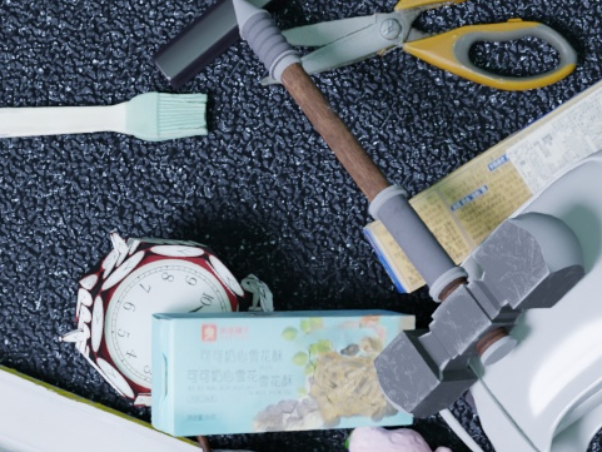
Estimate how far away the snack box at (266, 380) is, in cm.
75.1
